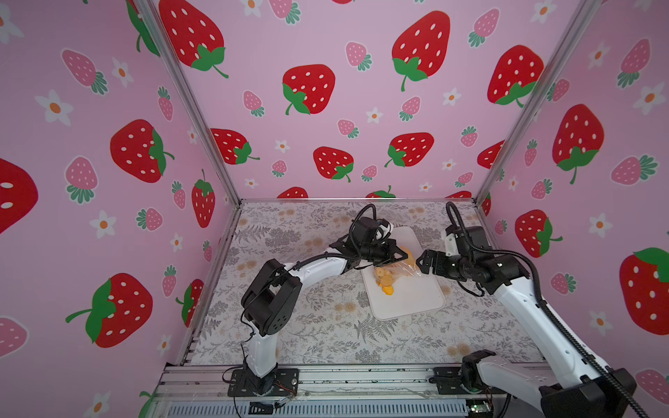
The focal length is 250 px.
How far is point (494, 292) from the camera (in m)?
0.527
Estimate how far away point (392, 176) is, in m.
1.173
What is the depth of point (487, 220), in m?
1.223
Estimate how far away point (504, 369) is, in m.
0.578
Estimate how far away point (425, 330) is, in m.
0.857
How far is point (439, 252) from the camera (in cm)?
69.1
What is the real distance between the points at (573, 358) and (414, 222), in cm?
78.7
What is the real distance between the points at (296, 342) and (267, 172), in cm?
72.7
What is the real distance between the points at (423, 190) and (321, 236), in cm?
54.9
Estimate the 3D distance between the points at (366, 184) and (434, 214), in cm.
34.8
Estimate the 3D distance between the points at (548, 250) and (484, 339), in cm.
36.9
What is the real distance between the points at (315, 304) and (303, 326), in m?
0.084
